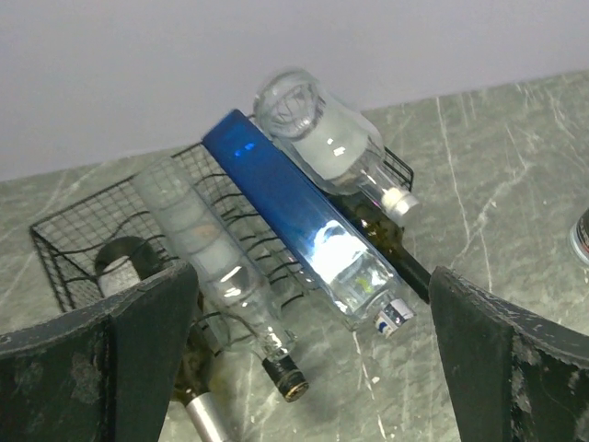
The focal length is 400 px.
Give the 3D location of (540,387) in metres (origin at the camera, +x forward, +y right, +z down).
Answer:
(0.069, 0.046, 0.031)

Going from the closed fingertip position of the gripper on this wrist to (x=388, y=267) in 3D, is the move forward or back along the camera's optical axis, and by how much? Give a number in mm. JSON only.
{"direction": "forward", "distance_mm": 201}

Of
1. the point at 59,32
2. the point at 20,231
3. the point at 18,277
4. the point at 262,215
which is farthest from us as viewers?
the point at 20,231

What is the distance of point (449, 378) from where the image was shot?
12.0 cm

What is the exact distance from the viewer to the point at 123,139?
0.681 m

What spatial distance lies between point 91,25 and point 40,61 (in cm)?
9.0

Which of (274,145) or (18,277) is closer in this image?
(274,145)

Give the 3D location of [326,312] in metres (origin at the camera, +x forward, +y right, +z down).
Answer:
(0.506, 0.042, 0.117)

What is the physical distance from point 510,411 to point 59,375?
0.089 meters

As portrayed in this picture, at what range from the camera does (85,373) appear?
0.082 meters

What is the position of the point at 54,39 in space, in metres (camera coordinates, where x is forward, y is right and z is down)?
(0.541, -0.310, -0.236)

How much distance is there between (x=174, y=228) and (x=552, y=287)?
1.553 feet

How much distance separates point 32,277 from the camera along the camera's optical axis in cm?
58.1

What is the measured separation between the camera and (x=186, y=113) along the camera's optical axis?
2.168 feet

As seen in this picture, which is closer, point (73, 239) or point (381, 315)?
point (381, 315)

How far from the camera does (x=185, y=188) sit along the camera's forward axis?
0.444m

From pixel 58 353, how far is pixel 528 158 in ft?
2.298

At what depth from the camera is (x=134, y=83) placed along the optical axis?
606mm

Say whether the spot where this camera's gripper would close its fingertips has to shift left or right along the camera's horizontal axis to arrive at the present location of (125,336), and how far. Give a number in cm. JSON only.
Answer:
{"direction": "left", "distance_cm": 4.7}

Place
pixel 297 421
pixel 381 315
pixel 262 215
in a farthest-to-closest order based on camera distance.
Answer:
pixel 297 421 > pixel 262 215 > pixel 381 315

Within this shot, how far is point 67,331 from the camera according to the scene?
0.085m

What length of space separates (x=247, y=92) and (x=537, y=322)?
0.624m

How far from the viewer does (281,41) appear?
59.3cm

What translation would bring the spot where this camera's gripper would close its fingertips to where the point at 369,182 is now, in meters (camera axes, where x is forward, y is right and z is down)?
(0.266, 0.073, -0.059)

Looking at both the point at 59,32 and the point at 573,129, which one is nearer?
the point at 59,32

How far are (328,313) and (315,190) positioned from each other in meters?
0.184

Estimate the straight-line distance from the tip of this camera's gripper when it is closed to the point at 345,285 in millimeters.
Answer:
202
